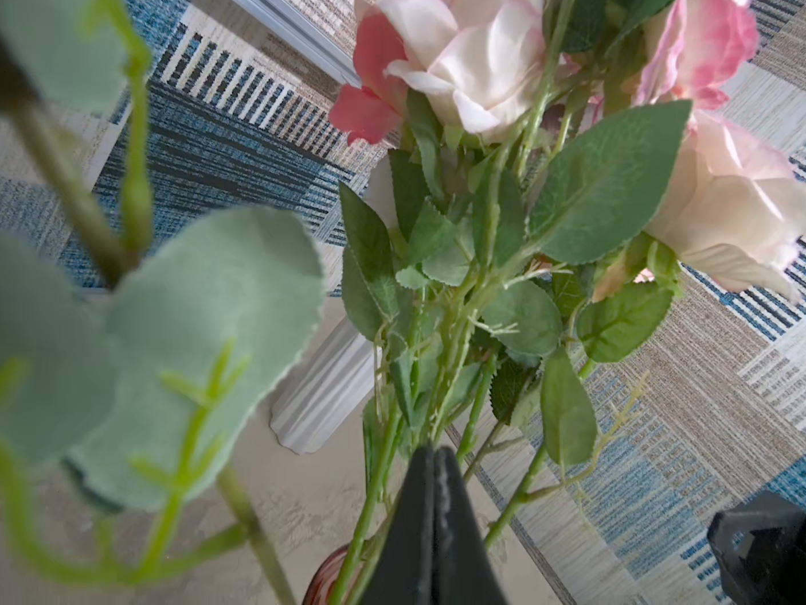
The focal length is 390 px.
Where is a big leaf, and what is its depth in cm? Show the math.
Location: (609, 175)
Opposite edges: (558, 155), (663, 195)
Size in pixels = sqrt((663 - 558)^2 + (195 - 155)^2) = 112 px
Actual size ≈ 3.1 cm
Depth = focal length * actual size / size in pixels = 390 * 3.1 / 112 = 10.8 cm
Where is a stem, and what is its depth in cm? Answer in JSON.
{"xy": [379, 477], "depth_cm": 17.3}
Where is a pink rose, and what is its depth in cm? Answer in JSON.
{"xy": [735, 216], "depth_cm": 14.1}
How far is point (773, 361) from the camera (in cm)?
55.9
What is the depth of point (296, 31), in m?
0.387
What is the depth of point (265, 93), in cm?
46.8
